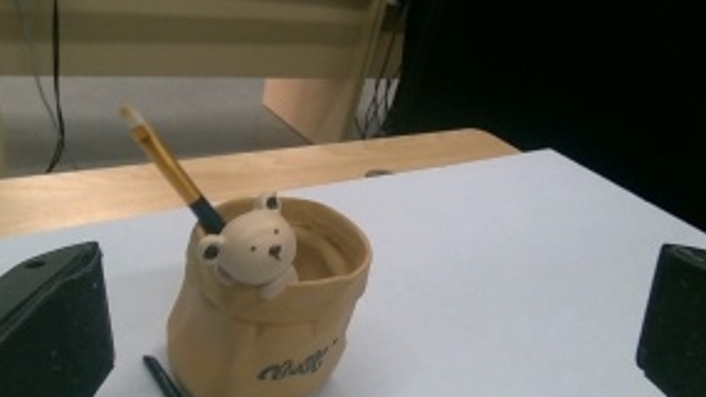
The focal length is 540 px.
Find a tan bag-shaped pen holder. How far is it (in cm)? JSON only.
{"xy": [255, 346], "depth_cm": 21.2}
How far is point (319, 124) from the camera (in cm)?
214.9
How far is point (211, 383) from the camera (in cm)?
22.4
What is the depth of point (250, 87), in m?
2.594
